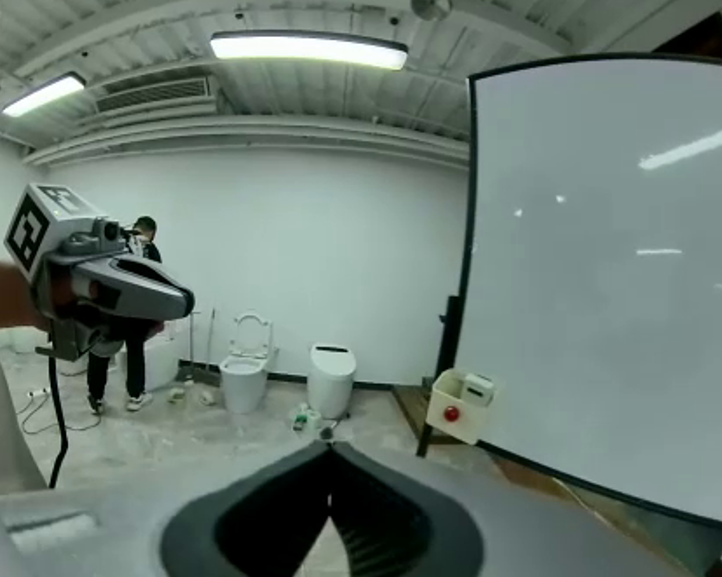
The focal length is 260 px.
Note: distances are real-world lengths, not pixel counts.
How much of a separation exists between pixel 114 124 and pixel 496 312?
3560 millimetres

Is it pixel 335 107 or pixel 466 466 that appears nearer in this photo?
pixel 466 466

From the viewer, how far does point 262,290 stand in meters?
2.592

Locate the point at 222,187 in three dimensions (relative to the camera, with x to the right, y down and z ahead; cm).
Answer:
(-144.3, -110.7, 250.8)

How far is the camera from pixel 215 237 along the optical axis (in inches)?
98.78

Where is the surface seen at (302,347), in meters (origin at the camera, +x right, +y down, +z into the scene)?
(-0.610, 0.622, 2.668)

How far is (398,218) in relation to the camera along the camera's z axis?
2.792m

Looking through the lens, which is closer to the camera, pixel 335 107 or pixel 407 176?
pixel 335 107

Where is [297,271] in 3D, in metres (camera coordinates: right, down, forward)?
(-0.647, -0.184, 2.643)

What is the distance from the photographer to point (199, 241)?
2.485m

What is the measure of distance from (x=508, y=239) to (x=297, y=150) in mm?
2656

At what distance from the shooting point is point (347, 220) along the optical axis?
106.70 inches

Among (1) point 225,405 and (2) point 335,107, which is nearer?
(1) point 225,405

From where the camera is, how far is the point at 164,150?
2336 mm

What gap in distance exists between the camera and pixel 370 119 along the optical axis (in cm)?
262.5

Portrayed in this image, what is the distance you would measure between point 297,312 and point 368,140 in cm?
184.5

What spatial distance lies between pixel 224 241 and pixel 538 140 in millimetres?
2720

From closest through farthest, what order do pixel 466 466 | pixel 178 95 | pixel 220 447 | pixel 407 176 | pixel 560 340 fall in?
pixel 560 340, pixel 220 447, pixel 466 466, pixel 178 95, pixel 407 176

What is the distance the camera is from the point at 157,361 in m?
1.932

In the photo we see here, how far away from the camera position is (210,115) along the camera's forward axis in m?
2.090

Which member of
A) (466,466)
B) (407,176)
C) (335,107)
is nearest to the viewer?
(466,466)

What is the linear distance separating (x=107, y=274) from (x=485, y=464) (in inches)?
88.43

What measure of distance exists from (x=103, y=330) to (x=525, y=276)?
26.86 inches
